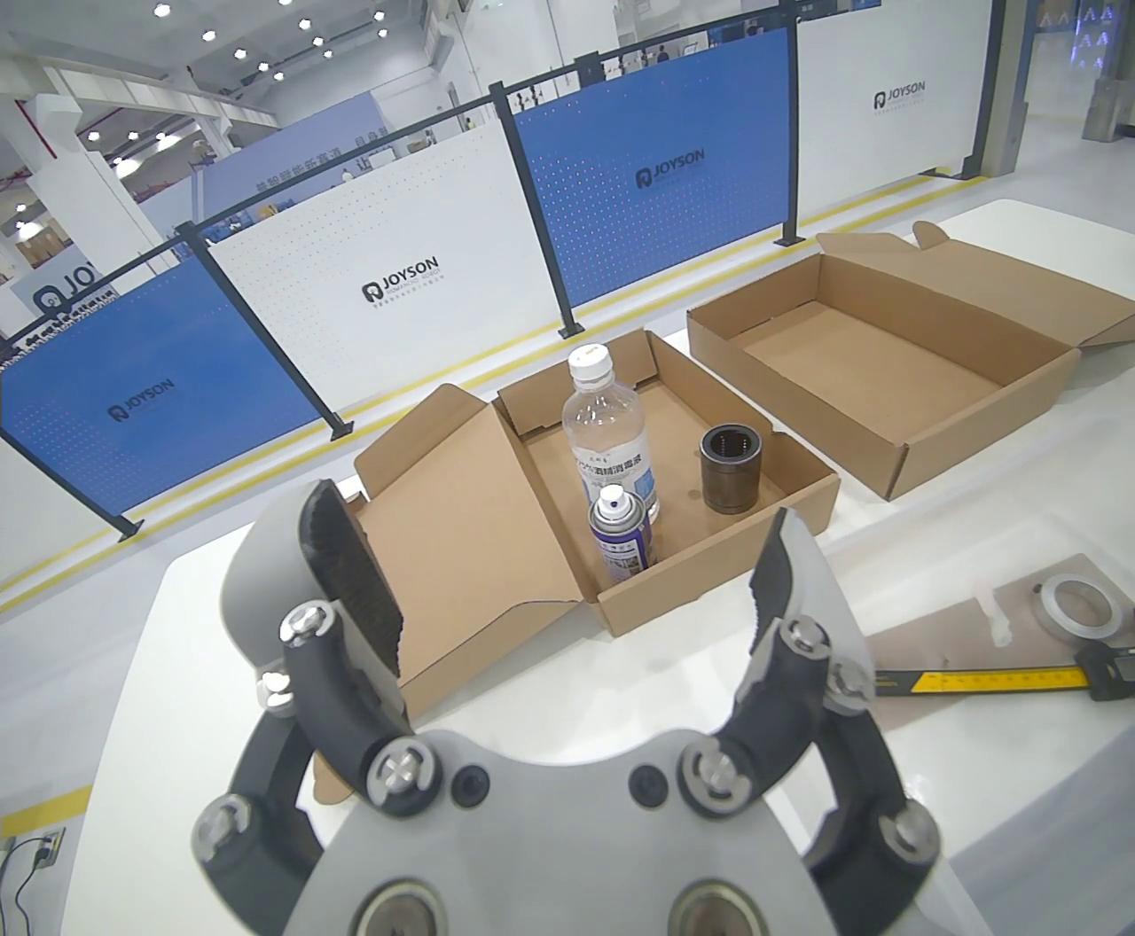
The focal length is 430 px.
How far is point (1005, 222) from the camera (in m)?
0.602
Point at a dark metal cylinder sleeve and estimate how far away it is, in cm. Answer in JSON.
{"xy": [731, 465], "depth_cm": 35.0}
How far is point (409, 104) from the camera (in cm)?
238.4
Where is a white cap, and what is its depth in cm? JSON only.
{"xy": [590, 364], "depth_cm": 29.8}
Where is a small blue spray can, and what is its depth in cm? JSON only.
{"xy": [621, 533], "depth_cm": 30.4}
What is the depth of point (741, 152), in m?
2.135
